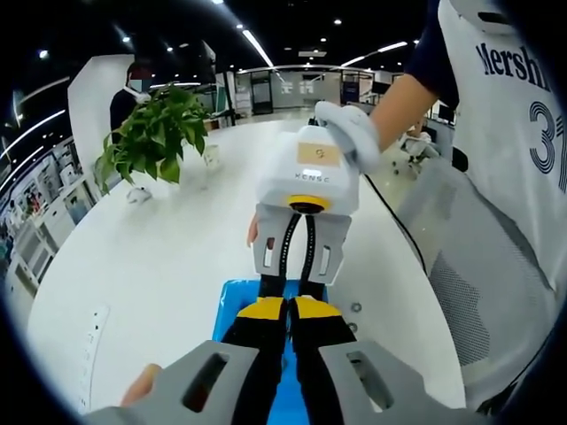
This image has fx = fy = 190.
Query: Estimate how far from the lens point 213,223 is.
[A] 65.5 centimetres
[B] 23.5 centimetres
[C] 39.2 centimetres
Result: [C] 39.2 centimetres
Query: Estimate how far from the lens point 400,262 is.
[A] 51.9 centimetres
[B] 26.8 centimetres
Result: [B] 26.8 centimetres
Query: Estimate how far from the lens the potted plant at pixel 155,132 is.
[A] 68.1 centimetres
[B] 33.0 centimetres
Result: [B] 33.0 centimetres
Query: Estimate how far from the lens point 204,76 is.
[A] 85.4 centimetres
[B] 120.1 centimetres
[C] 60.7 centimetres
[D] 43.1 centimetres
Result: [B] 120.1 centimetres
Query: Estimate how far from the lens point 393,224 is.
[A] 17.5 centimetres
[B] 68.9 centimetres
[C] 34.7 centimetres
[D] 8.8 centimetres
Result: [C] 34.7 centimetres
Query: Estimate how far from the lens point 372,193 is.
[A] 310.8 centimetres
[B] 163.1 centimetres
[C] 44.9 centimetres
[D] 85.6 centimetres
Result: [C] 44.9 centimetres
